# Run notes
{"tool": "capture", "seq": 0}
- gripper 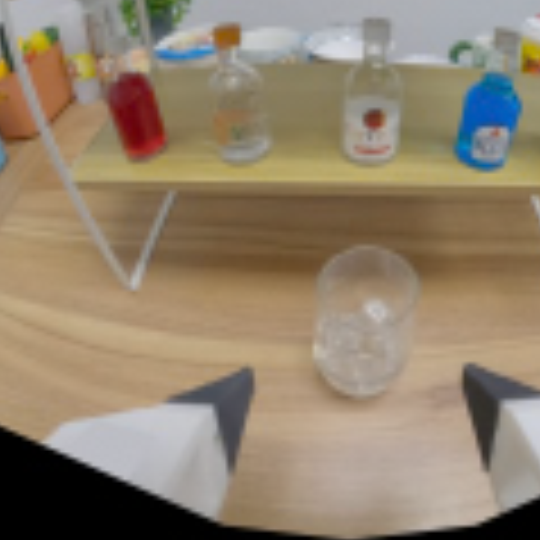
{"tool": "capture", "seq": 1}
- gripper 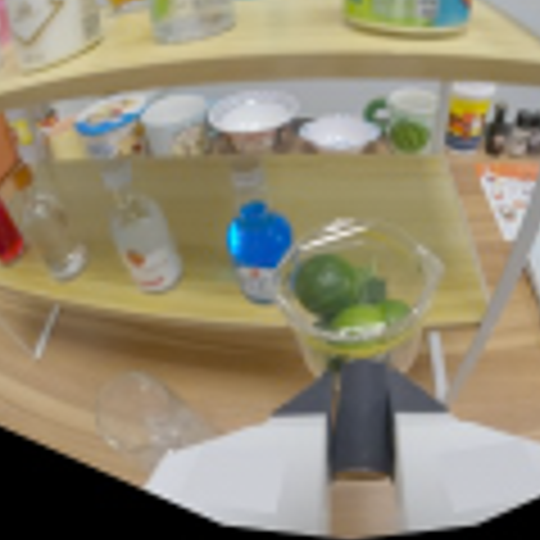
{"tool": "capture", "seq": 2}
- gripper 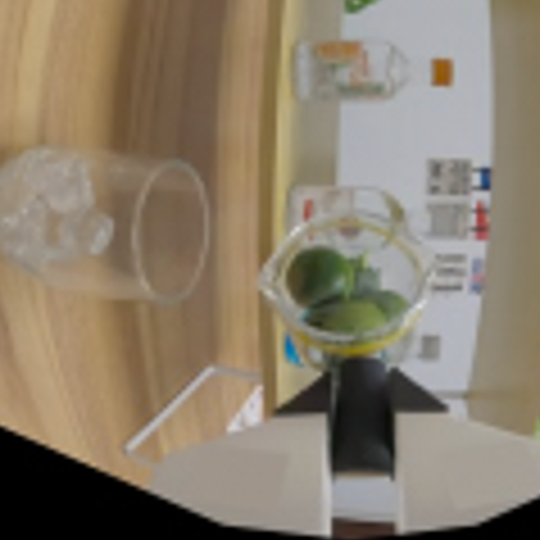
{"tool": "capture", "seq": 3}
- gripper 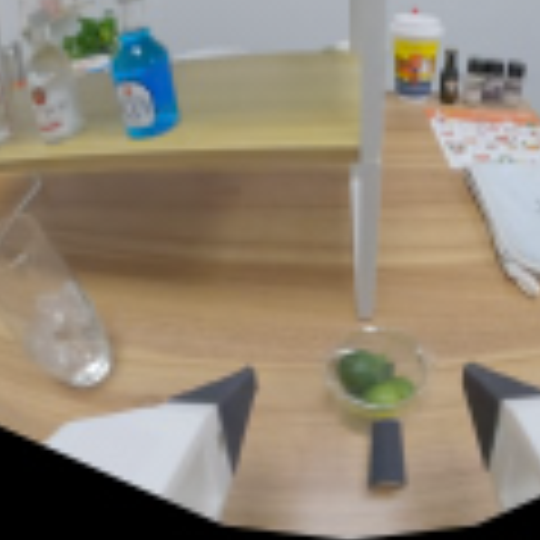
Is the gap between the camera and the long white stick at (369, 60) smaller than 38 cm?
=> Yes.
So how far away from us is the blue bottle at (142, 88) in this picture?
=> Approx. 21.4 cm.
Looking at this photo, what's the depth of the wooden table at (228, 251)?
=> Approx. 39.4 cm.
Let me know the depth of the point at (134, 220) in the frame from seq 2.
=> Approx. 14.3 cm.
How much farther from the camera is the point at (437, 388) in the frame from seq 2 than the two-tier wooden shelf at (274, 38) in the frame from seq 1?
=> 198.9 cm.
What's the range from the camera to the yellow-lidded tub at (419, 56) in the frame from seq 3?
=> Approx. 52.4 cm.
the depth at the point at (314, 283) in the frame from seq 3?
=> Approx. 35.1 cm.
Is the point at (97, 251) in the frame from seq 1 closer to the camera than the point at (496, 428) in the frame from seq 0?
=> No.
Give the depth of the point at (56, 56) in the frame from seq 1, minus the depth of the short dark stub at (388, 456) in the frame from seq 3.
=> -4.3 cm.
